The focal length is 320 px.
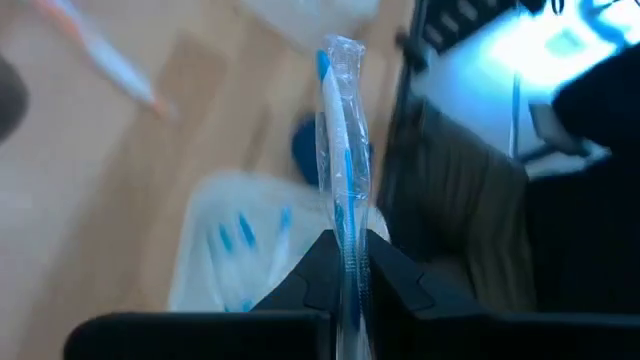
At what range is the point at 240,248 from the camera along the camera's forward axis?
26.8 centimetres

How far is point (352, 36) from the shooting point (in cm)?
38.4

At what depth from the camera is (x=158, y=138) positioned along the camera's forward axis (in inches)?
10.07

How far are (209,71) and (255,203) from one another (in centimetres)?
12.5

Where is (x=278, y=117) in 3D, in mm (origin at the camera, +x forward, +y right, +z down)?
(313, -42, -63)

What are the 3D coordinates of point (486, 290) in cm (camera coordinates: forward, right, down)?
(54.5, 27.9, 18.2)

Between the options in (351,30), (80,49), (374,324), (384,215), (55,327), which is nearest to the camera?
(374,324)

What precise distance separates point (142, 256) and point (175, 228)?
1.16 inches

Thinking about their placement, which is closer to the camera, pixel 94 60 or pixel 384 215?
pixel 94 60

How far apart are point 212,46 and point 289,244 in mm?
193

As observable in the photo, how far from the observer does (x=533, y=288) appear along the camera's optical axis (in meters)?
0.563

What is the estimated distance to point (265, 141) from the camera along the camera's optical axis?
30.1 centimetres

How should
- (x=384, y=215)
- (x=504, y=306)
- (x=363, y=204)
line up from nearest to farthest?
1. (x=363, y=204)
2. (x=384, y=215)
3. (x=504, y=306)

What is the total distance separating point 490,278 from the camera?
554mm

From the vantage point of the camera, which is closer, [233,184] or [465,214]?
[233,184]

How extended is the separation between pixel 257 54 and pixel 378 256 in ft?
0.938

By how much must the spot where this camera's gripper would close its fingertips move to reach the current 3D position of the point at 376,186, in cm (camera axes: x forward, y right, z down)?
(24.3, 4.9, -1.5)

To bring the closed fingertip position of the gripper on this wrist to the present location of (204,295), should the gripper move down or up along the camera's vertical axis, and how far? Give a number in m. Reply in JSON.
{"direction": "down", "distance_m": 0.067}

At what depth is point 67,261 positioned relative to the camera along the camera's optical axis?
0.696 feet

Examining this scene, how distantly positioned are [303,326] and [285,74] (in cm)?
32.1

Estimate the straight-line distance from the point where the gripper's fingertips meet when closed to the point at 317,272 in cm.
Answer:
3.8

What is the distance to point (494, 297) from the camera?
0.547 metres

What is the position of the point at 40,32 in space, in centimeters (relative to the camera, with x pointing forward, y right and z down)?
(23.2, -20.3, -10.9)

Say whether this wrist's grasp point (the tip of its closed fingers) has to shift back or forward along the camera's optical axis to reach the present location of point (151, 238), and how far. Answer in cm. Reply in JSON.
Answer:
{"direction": "forward", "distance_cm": 12.9}

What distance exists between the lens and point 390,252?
86mm

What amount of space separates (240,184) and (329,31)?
8.25 inches

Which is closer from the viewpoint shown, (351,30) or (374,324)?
(374,324)
